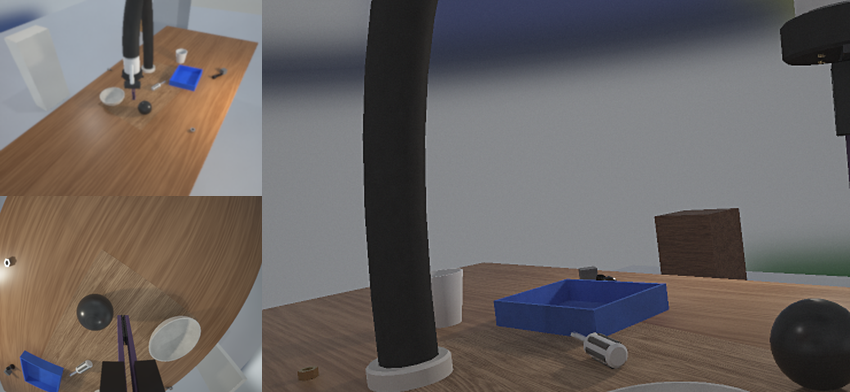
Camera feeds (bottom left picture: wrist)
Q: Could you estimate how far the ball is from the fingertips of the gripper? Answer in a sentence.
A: Distance is 0.072 meters.
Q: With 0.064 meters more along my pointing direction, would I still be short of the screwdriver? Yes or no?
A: Yes
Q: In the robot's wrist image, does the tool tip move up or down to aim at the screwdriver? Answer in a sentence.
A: Shift down, then it points at the screwdriver.
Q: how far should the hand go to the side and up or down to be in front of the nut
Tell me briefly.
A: Roughly 0.276 meters to the left and 0.065 meters up.
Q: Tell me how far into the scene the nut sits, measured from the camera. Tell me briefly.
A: 0.249 meters, roughly.
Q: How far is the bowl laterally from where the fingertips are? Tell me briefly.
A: 0.150 meters to the right, roughly.
